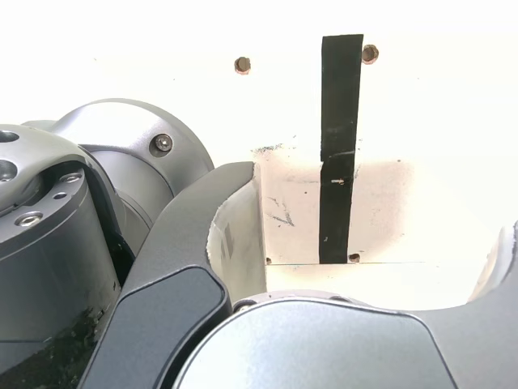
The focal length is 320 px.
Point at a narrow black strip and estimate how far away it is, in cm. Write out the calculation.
Pixel: (341, 146)
Endpoints: (320, 147), (354, 149)
Apparent size = sqrt((354 - 320)**2 + (149 - 147)**2) = 34 px
True size ~ 2.0 cm
Depth = focal length * true size / apparent size = 320 * 2.0 / 34 = 18.8 cm
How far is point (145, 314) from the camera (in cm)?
6.5
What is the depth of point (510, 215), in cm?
20.2
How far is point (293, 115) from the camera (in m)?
0.18
